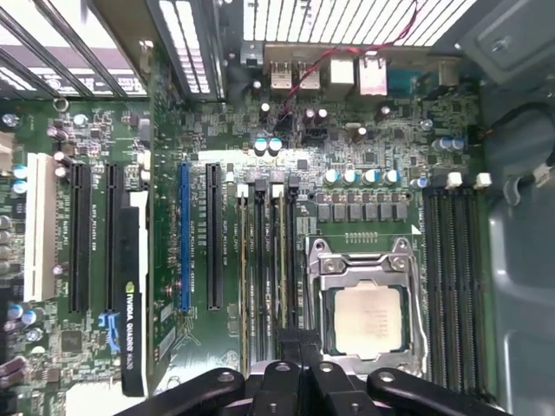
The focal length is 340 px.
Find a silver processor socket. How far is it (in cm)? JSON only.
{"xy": [368, 316], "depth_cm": 21.6}
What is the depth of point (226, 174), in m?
0.221
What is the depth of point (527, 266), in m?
0.210
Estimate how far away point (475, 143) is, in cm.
23.9
